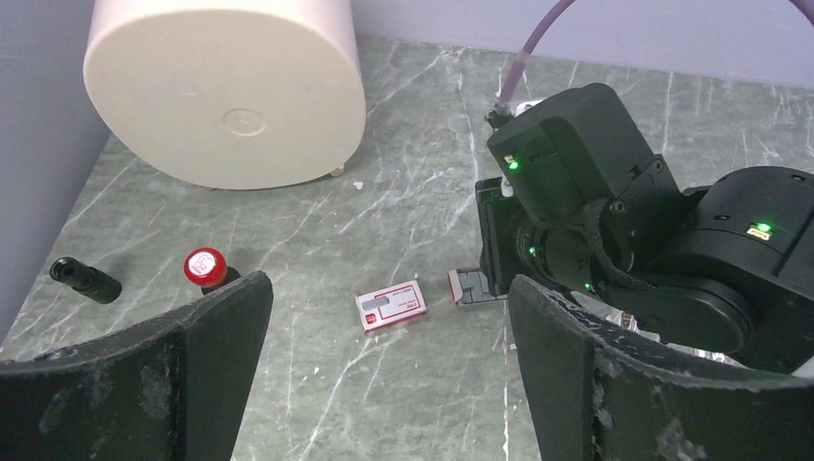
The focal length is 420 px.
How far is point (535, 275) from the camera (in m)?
0.319
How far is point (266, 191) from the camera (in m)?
0.503
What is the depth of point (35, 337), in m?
0.410
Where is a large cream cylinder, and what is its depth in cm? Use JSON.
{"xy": [225, 77], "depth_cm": 33.2}
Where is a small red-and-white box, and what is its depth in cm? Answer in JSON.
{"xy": [394, 304], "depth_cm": 43.4}
